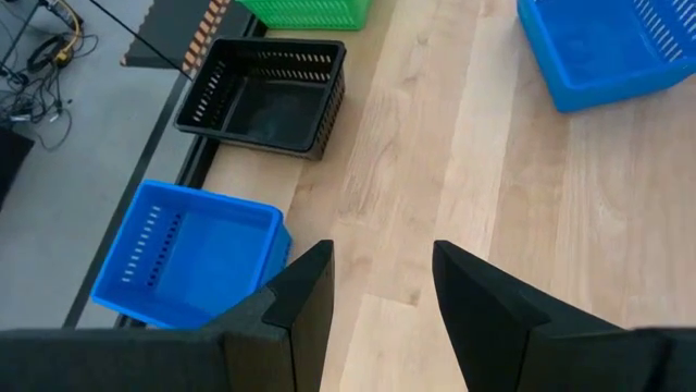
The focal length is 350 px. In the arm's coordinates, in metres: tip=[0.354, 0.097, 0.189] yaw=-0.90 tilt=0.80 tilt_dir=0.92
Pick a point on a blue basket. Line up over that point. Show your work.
Blue basket: at (201, 245)
Spot straight below the gripper: (425, 319)
Offset right in the image ≈ -0.214 m
Offset up in the image ≈ 0.073 m
Image right, in the arm's axes = (cos(yaw), sin(yaw)) = (cos(-0.90), sin(-0.90)) = (0.622, -0.783)
Image up, in the arm's axes = (-sin(yaw), cos(yaw)) = (0.783, 0.622)
Move = offset right × image right + offset up × image up = -0.214 × (0.622, -0.783) + 0.073 × (0.783, 0.622) = (-0.076, 0.213) m
New position = tip + move = (0.354, 0.097) + (-0.076, 0.213) = (0.278, 0.310) m
Distance to move = √((-0.076)² + 0.213²) = 0.226 m
Lined up to begin with (within 0.02 m)? 0.226 ≥ 0.02, so no
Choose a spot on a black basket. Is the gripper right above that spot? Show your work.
Black basket: at (264, 98)
Spot straight below the gripper: (425, 319)
Offset right in the image ≈ -0.155 m
Offset up in the image ≈ 0.236 m
Image right, in the arm's axes = (cos(yaw), sin(yaw)) = (cos(-0.90), sin(-0.90)) = (0.622, -0.783)
Image up, in the arm's axes = (-sin(yaw), cos(yaw)) = (0.783, 0.622)
Move = offset right × image right + offset up × image up = -0.155 × (0.622, -0.783) + 0.236 × (0.783, 0.622) = (0.088, 0.268) m
New position = tip + move = (0.354, 0.097) + (0.088, 0.268) = (0.442, 0.365) m
Distance to move = √(0.088² + 0.268²) = 0.282 m
Lined up (within 0.02 m)? 0.282 ≥ 0.02, so no
